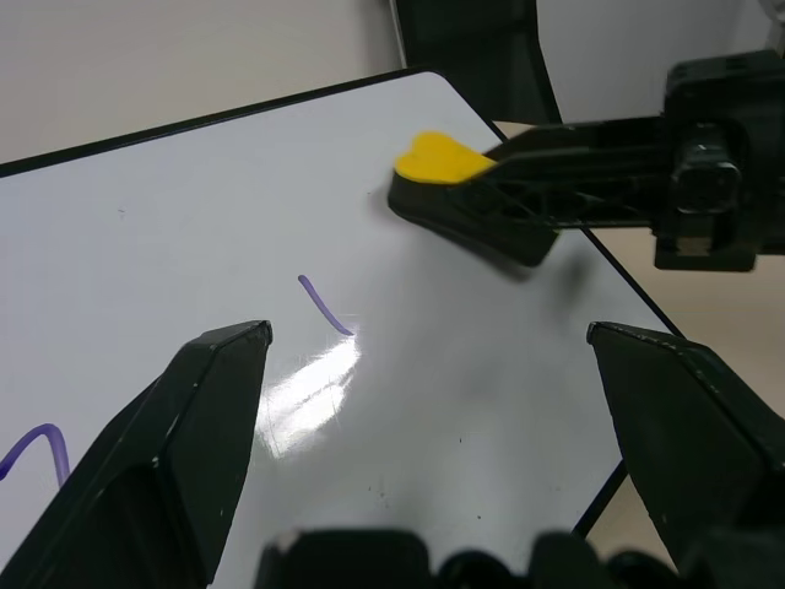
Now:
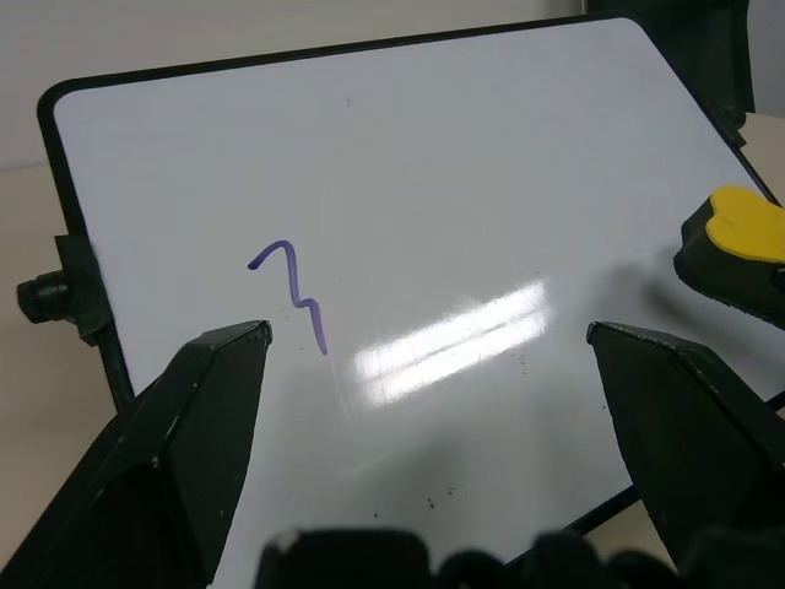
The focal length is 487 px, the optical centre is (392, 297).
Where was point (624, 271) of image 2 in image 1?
[473, 345]
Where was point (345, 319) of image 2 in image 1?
hidden
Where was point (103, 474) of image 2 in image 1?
on the gripper
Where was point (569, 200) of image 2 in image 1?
[403, 277]
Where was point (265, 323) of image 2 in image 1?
on the gripper
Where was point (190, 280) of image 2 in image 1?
out of view
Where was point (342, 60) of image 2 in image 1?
[107, 157]
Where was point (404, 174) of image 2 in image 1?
[206, 289]
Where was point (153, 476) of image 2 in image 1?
on the gripper
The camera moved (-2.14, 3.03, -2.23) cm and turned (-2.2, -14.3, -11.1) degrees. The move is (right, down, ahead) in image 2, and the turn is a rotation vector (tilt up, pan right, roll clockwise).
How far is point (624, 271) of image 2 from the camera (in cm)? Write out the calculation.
Same point in image 1: (473, 345)
Lens distortion: small
Without the rotation = (473, 345) rotated by (2.2, 14.3, 11.1) degrees = (595, 357)
Shift in y = 357 - 271 = 86 px
Pixels from centre = 357 - 297 = 60 px
Depth = (focal length * move down - pixels from centre * move ahead) / shift = (487 * 3.03 - 60 * (-2.23)) / 86 = (1475.61 - (-133.8)) / 86 = 1609.41 / 86 = 18.7 cm
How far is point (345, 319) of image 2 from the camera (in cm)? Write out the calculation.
Same point in image 1: hidden, so can't triangulate
Depth by eye ~ 15.4 cm
